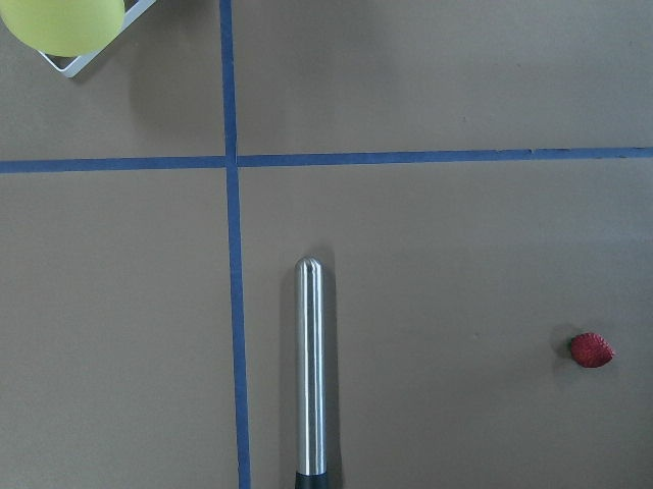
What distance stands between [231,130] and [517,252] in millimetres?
272

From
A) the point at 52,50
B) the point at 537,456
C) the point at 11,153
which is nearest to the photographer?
the point at 52,50

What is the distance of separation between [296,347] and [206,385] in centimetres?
8.0

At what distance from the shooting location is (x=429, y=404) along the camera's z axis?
411 millimetres

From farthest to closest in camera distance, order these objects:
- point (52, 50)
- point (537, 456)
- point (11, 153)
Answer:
point (537, 456) > point (11, 153) > point (52, 50)

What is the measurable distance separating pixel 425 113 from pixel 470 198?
84 mm

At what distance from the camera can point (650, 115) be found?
1.439 feet

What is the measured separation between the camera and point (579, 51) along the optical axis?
0.43 metres

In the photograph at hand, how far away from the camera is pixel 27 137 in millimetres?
382

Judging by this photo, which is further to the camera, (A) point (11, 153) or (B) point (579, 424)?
(B) point (579, 424)

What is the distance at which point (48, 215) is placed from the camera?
383 millimetres

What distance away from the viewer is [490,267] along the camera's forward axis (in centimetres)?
42.0

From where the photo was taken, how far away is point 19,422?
0.38 meters

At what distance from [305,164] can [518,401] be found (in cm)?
28.0

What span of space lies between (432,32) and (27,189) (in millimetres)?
366

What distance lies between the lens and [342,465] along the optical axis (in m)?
0.40

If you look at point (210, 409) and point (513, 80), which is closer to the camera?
point (210, 409)

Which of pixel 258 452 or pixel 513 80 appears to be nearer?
pixel 258 452

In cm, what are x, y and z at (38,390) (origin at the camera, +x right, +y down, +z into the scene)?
(-23.1, 11.5, 37.9)

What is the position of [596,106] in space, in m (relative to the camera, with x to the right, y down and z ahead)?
(0.247, -0.129, 0.433)

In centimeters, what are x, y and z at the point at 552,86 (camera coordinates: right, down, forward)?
(20.4, -14.6, 42.9)

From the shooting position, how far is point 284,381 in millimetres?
399

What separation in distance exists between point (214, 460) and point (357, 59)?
1.183ft
